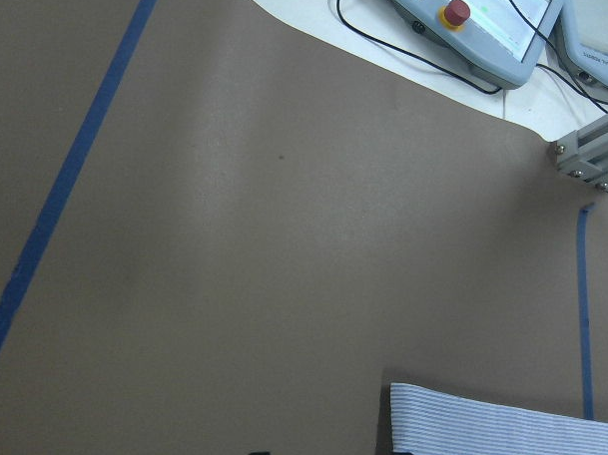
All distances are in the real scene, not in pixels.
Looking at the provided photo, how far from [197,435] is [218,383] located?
0.093 ft

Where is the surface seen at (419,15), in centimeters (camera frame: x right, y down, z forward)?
(13.6, -24.9, 54.7)

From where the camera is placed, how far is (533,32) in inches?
23.92

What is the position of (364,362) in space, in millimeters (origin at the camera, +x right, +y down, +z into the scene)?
(39, 87, 299)

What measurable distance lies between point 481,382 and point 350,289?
11.5 centimetres

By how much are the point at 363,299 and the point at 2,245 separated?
0.215 metres

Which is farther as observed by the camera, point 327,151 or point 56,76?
point 327,151

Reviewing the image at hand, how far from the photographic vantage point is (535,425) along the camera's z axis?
1.065 feet

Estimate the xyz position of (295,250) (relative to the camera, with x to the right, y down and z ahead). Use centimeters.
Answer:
(-0.6, 1.5, 30.6)

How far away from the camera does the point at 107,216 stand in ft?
0.881

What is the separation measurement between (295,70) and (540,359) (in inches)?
11.30

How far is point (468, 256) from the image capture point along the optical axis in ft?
1.172

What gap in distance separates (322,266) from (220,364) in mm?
91

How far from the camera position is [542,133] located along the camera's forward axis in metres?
0.606

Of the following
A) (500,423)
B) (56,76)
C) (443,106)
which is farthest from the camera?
(443,106)

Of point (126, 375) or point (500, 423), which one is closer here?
point (126, 375)

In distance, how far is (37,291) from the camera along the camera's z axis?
0.798 ft

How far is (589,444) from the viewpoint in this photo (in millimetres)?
335

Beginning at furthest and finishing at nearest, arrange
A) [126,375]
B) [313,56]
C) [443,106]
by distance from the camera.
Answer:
[443,106] > [313,56] > [126,375]

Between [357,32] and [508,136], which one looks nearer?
[508,136]

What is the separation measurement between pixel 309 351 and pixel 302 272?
50 mm

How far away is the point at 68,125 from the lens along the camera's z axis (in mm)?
277

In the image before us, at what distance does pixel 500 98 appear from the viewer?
59.5cm
